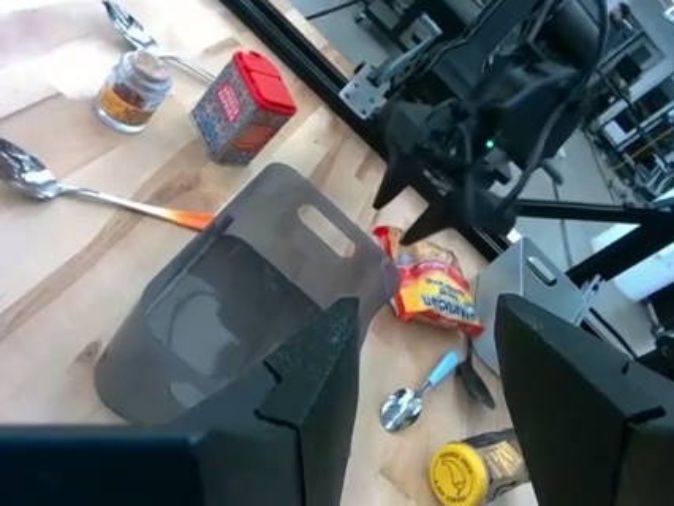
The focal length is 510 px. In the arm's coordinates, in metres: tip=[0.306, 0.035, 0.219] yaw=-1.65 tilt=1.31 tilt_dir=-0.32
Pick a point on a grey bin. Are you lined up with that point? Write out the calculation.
Grey bin: at (255, 279)
Going straight down, the gripper lands: below the image
Gap right in the image: about 0.058 m
Gap up in the image: about 0.217 m
Image right, in the arm's axes = (cos(yaw), sin(yaw)) = (cos(-1.65), sin(-1.65)) = (-0.079, -0.997)
Image up, in the arm's axes = (-sin(yaw), cos(yaw)) = (0.997, -0.079)
Move = gap right * image right + gap up * image up = 0.058 * (-0.079, -0.997) + 0.217 * (0.997, -0.079) = (0.212, -0.075) m
New position = tip + move = (0.306, 0.035) + (0.212, -0.075) = (0.518, -0.040) m
Distance to move = sqrt(0.212^2 + (-0.075)^2) = 0.225 m
Lined up (within 0.02 m)? 0.225 >= 0.02, so no
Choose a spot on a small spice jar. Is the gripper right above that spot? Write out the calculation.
Small spice jar: at (135, 89)
Going straight down, the gripper lands: below the image
Gap right in the image: about -0.092 m
Gap up in the image: about 0.288 m
Image right, in the arm's axes = (cos(yaw), sin(yaw)) = (cos(-1.65), sin(-1.65)) = (-0.079, -0.997)
Image up, in the arm's axes = (-sin(yaw), cos(yaw)) = (0.997, -0.079)
Move = gap right * image right + gap up * image up = -0.092 * (-0.079, -0.997) + 0.288 * (0.997, -0.079) = (0.294, 0.069) m
New position = tip + move = (0.306, 0.035) + (0.294, 0.069) = (0.600, 0.104) m
Distance to move = sqrt(0.294^2 + 0.069^2) = 0.302 m
Lined up (within 0.02 m)? 0.302 >= 0.02, so no
